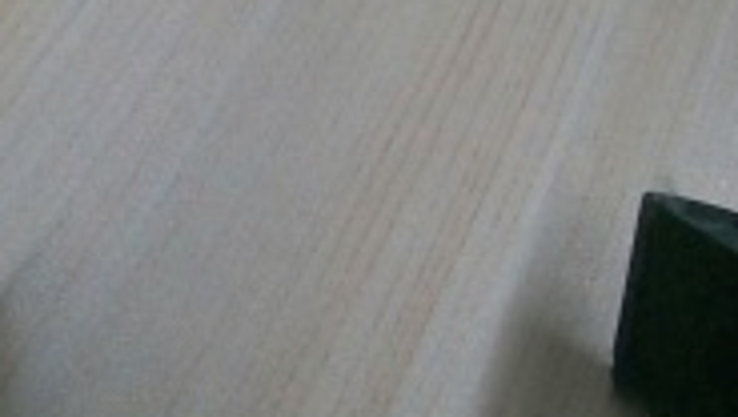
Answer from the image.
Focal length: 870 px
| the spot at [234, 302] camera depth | 0.107 m |
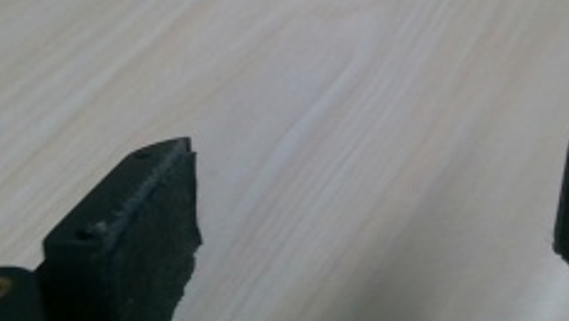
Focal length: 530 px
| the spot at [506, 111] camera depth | 0.170 m |
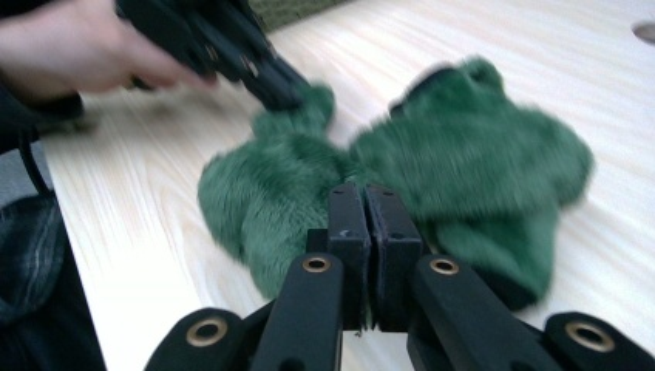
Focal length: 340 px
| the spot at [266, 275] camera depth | 0.128 m |
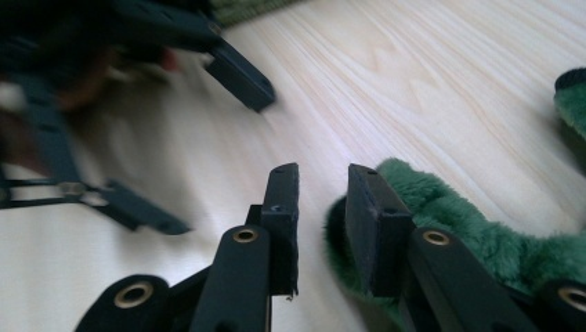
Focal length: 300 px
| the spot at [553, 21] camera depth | 0.200 m |
